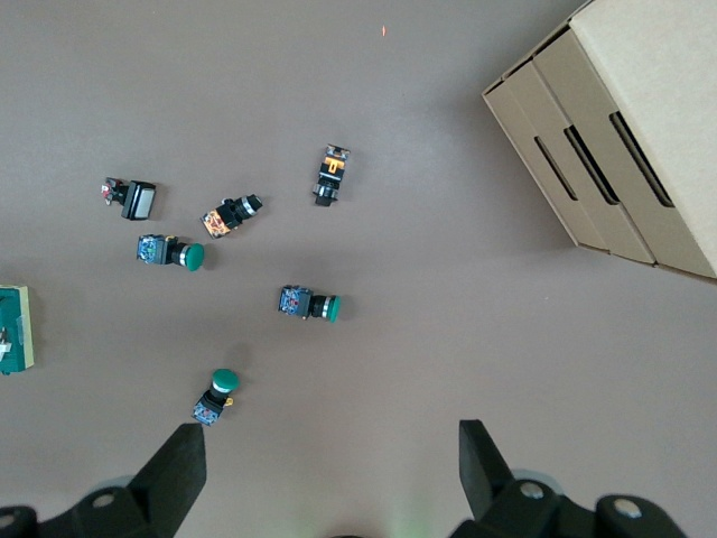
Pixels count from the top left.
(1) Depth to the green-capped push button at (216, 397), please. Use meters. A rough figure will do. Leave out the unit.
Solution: 0.61
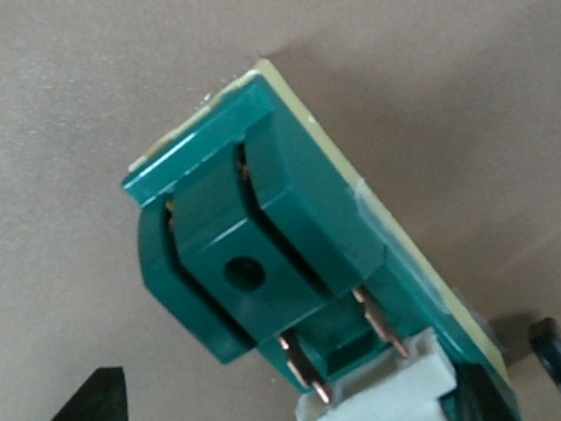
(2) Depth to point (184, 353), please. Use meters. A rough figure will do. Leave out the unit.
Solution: 0.18
